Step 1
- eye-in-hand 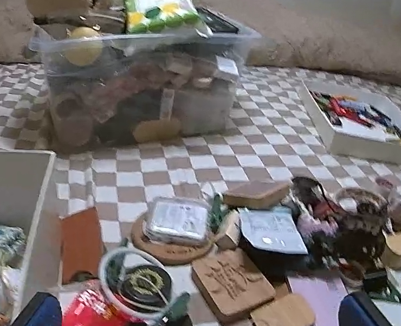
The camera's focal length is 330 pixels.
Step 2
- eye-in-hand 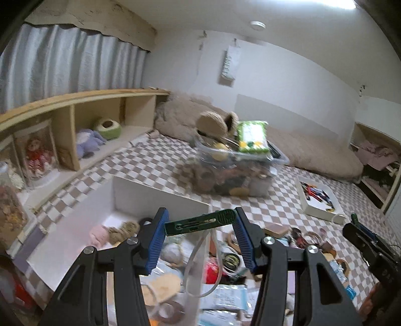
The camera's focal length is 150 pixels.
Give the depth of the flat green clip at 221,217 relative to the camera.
110 mm
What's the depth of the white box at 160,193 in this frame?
355 mm
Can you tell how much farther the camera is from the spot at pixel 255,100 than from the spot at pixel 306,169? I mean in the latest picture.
151 mm
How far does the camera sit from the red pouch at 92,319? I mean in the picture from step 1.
251 mm
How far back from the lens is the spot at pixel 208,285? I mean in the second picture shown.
263 mm
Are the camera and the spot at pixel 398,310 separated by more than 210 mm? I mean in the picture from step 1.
yes
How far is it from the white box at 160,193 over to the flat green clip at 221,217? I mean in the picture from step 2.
268 mm
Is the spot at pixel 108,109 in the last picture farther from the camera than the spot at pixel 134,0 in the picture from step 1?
yes
